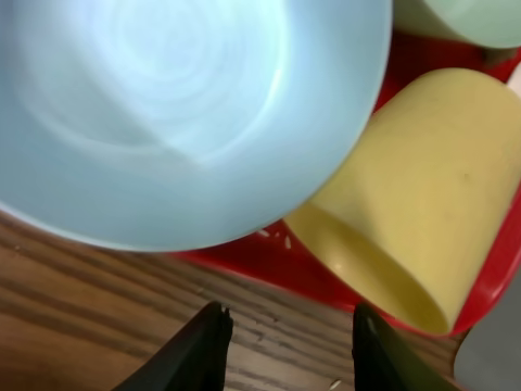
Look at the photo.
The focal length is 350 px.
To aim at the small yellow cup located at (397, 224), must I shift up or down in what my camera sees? up
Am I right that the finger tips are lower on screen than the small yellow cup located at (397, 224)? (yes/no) Yes.
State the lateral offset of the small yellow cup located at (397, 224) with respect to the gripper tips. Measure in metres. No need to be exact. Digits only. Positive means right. 0.03
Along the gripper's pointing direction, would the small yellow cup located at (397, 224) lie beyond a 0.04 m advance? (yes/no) No.
